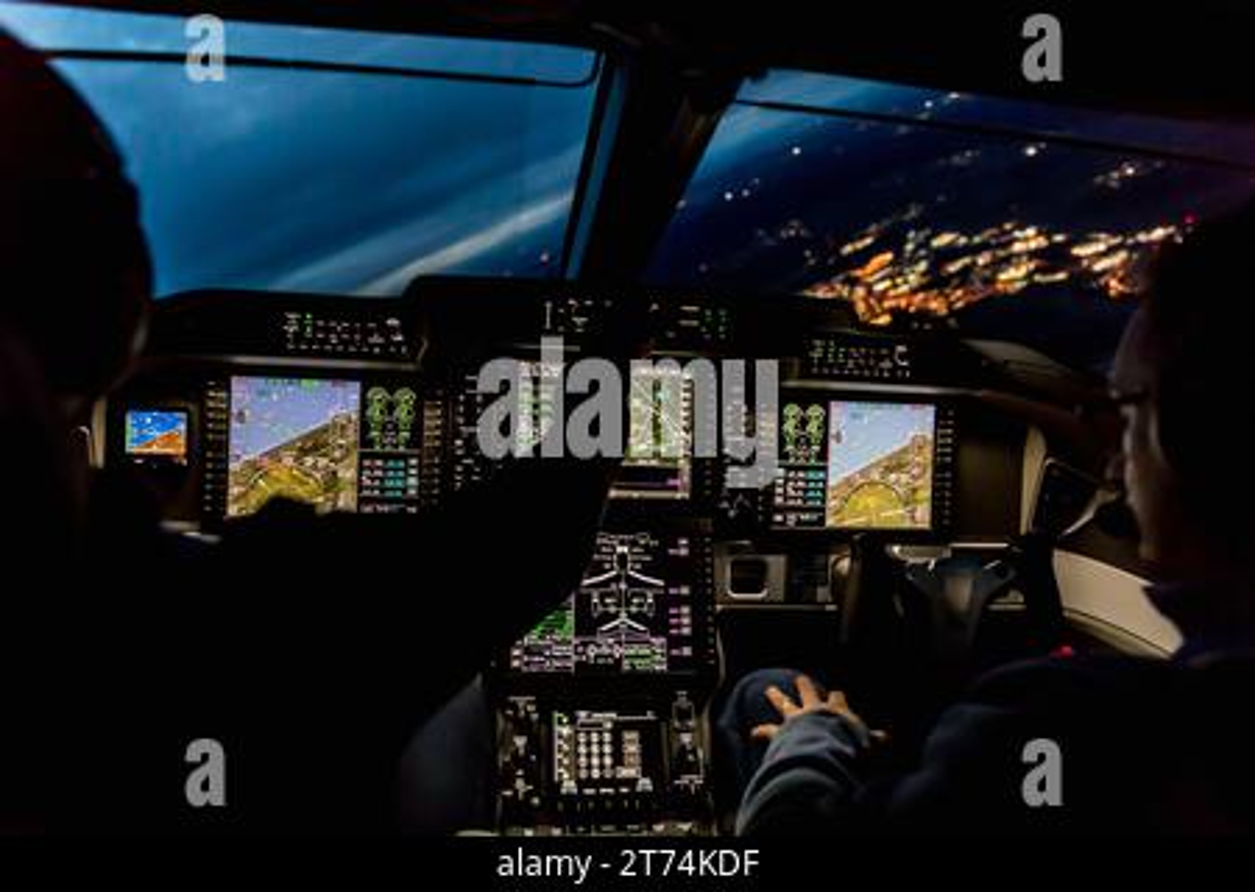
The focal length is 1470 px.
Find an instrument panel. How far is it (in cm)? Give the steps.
Pixel: (665, 497)
Edges: (104, 413), (1016, 531)
Apparent span = sqrt((1016 - 104)^2 + (531 - 413)^2) = 920 px
Real span ≈ 114.3 cm
Depth = focal length * real span / apparent span = 1470 * 114.3 / 920 = 182.6 cm
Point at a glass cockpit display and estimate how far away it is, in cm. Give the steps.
Pixel: (623, 614)
Edges: (522, 673), (698, 567)
Apparent span = sqrt((698 - 522)^2 + (673 - 567)^2) = 205 px
Real span ≈ 25.0 cm
Depth = focal length * real span / apparent span = 1470 * 25.0 / 205 = 179.3 cm
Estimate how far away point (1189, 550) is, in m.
1.028
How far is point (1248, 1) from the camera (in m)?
1.323
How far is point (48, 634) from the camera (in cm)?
94.8
